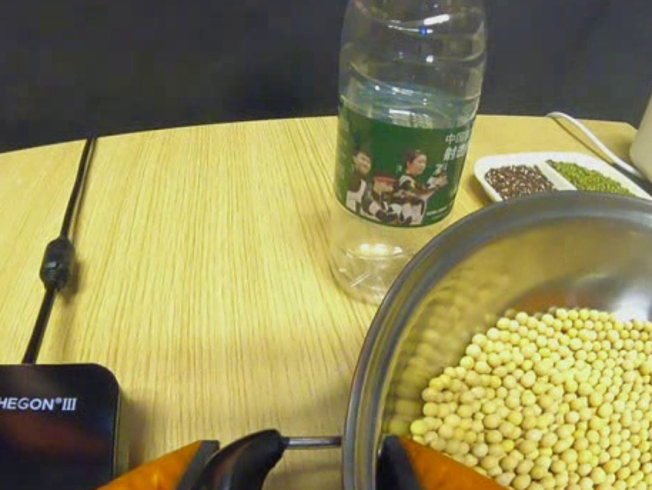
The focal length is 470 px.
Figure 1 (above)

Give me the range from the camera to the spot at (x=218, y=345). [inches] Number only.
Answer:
8.5
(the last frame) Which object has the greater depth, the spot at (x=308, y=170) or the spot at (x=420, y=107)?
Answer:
spot at (x=308, y=170)
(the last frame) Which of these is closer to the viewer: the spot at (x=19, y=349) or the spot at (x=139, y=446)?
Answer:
spot at (x=139, y=446)
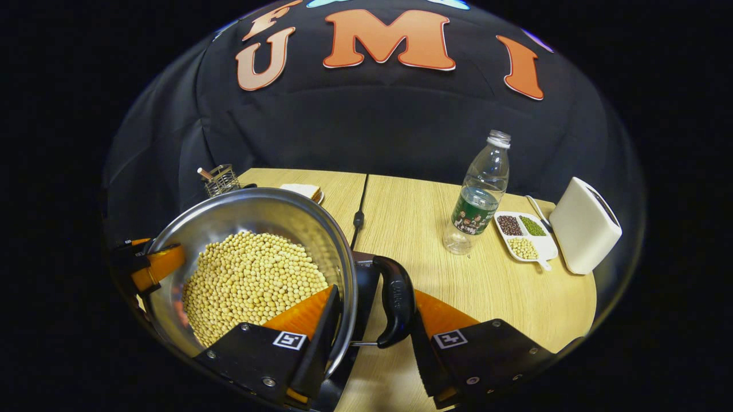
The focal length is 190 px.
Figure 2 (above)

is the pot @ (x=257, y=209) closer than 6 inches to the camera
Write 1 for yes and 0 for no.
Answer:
0
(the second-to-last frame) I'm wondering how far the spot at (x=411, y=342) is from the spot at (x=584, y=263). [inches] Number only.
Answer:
4.5
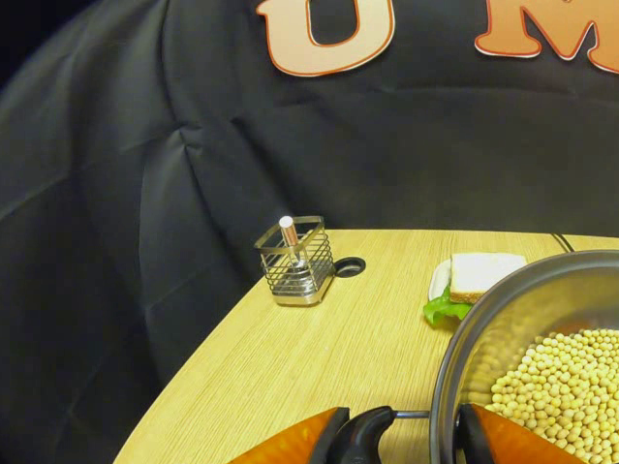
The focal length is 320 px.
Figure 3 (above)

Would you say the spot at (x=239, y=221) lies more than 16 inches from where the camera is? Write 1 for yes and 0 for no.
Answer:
1
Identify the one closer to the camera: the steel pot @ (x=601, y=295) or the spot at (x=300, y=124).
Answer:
steel pot @ (x=601, y=295)
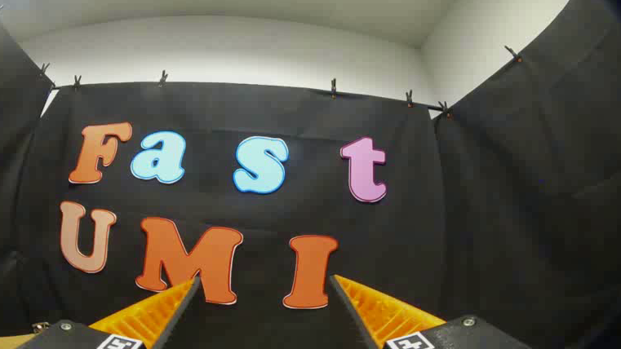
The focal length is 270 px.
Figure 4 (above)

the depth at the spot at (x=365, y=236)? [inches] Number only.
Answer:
34.4
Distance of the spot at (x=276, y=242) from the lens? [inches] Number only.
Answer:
32.0
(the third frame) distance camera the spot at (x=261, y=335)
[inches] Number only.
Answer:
15.0
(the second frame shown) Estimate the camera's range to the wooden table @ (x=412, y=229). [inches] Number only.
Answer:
13.6
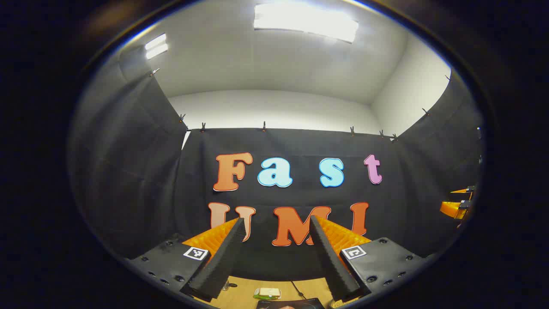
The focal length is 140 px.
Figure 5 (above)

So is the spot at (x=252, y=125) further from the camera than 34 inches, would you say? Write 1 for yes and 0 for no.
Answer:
1
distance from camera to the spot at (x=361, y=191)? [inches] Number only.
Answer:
27.7
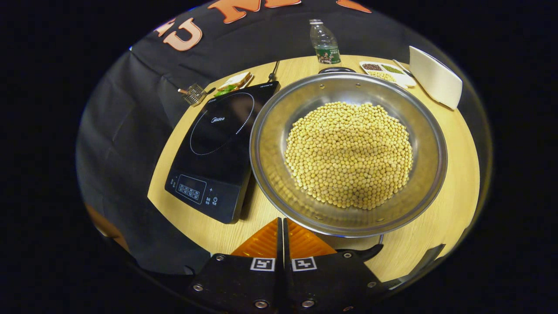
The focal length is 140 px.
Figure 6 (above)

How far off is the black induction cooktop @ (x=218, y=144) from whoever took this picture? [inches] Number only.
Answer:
9.5
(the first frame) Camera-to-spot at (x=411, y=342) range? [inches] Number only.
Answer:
6.1
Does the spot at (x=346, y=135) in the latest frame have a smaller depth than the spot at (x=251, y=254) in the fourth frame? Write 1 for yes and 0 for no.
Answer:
1
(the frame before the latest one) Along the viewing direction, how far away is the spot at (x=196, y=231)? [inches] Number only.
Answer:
26.8
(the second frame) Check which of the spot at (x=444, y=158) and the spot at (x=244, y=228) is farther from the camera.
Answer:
spot at (x=444, y=158)
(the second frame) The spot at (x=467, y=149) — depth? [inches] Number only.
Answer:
18.7
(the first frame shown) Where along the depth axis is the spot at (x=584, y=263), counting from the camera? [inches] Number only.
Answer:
8.0
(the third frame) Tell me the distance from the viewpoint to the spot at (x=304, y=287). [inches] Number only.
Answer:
16.2
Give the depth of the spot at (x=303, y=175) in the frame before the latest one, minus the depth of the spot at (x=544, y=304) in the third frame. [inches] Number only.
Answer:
26.7
